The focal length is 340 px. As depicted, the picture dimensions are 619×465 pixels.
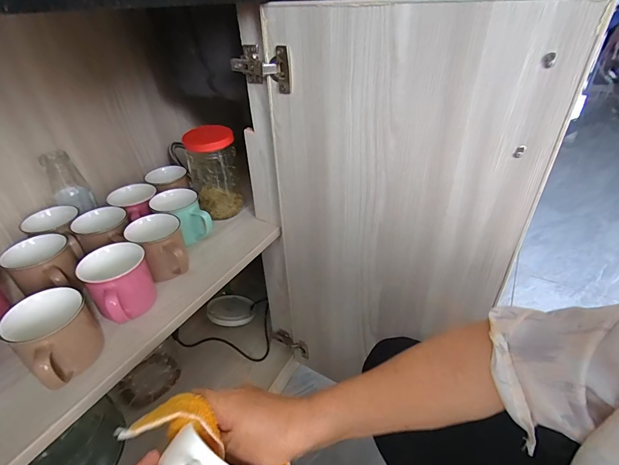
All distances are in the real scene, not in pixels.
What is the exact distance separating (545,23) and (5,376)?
725mm

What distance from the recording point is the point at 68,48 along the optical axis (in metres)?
0.575

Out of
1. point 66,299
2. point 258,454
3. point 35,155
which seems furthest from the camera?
point 35,155

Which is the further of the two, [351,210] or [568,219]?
[568,219]

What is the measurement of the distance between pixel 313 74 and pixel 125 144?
48.9 centimetres

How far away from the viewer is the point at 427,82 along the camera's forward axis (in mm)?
406

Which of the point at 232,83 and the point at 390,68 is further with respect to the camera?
the point at 232,83

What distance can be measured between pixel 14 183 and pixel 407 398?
687 millimetres

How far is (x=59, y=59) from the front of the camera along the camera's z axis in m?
0.573

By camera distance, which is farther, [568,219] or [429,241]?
[568,219]

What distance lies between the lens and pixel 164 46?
0.589 meters

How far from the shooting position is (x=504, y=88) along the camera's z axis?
0.363m

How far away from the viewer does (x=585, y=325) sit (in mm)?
256

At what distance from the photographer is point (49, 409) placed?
0.404 metres

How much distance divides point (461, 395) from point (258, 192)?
0.496 m

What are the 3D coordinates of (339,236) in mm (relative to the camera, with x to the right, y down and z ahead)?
(54, 6, 607)

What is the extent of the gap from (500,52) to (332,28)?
198mm

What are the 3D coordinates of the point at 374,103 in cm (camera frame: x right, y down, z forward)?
(8.7, -17.2, 45.3)

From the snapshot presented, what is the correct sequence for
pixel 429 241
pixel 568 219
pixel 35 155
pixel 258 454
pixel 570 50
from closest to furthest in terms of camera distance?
pixel 258 454, pixel 570 50, pixel 429 241, pixel 35 155, pixel 568 219

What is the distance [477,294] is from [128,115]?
0.758 meters

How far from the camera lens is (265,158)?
0.630 metres

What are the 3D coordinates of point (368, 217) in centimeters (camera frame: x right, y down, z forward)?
(9.7, -2.4, 55.8)

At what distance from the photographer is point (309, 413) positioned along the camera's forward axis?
0.286 m
